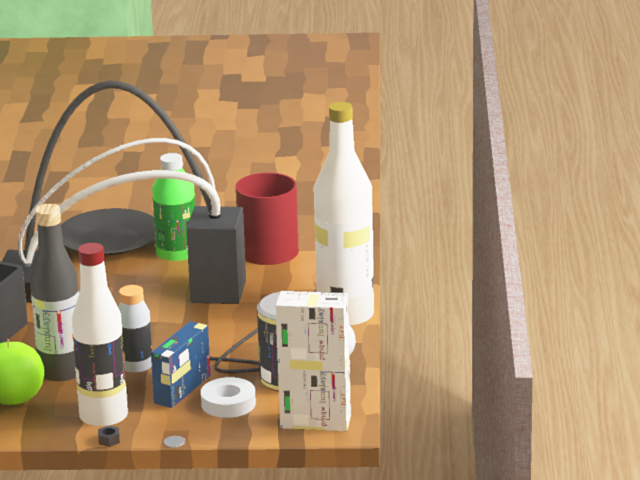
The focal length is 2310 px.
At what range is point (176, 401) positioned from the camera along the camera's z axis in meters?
2.909

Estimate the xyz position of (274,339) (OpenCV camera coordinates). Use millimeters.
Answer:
(-57, 125, 2898)

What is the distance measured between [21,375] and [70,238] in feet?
1.559

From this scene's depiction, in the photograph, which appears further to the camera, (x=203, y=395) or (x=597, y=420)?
(x=597, y=420)

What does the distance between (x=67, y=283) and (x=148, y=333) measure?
13.1cm

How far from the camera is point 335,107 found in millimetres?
2988

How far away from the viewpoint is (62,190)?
3.500m

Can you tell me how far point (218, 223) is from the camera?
3114 mm

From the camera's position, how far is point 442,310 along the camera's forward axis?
477.4cm

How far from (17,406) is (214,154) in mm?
799

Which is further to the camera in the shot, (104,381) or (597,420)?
(597,420)

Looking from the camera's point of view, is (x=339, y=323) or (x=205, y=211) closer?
(x=339, y=323)

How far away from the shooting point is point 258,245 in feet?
10.646

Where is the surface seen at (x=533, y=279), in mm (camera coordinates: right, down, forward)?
(451, 83, 4889)

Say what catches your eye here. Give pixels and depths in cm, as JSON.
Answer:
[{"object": "bottle", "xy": [98, 344], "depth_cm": 281.9}]

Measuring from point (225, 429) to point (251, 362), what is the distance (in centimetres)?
16.5

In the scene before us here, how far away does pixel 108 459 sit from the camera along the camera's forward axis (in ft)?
9.270

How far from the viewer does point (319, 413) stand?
283.6cm
